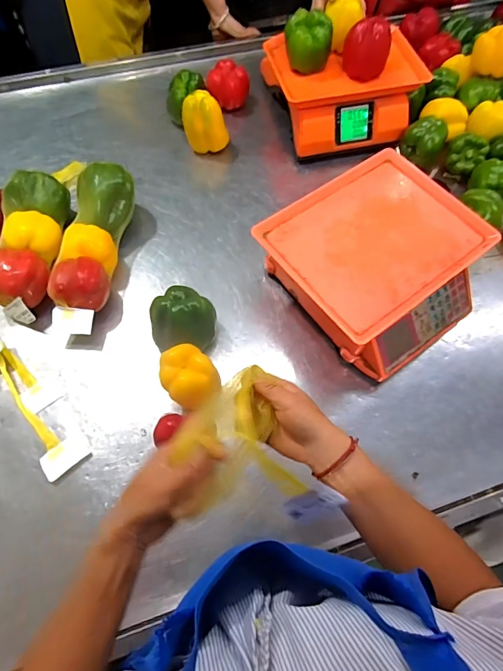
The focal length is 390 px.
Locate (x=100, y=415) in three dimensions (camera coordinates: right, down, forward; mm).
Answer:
(-222, 118, 578)

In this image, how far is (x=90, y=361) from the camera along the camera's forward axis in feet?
2.026

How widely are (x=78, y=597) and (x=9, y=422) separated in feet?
1.091

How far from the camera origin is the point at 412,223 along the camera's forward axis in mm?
602

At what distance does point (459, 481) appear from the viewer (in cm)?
55.5

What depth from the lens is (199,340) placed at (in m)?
0.584

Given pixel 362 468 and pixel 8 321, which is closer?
pixel 362 468

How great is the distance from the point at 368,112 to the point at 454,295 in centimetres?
41.3

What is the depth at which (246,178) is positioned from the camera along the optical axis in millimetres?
793

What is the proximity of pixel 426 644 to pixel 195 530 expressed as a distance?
369mm

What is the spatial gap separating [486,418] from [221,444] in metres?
0.453

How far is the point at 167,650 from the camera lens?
0.220 meters

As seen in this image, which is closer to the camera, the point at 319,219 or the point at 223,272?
the point at 319,219

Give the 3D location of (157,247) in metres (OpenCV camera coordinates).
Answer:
(-0.169, -0.159, 0.707)

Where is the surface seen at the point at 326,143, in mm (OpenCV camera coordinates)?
(149, -382, 784)

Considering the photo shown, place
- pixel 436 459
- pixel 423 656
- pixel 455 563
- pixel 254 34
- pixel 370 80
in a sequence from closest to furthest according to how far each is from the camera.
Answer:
pixel 423 656, pixel 455 563, pixel 436 459, pixel 370 80, pixel 254 34

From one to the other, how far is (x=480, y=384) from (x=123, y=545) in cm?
55.2

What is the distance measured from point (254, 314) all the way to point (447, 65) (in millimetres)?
730

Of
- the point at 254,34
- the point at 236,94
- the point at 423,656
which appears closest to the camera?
the point at 423,656

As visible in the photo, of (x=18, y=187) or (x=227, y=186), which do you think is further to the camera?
(x=227, y=186)

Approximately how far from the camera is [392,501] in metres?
0.380

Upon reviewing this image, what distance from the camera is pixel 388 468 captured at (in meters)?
0.566

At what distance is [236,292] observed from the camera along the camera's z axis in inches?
26.58
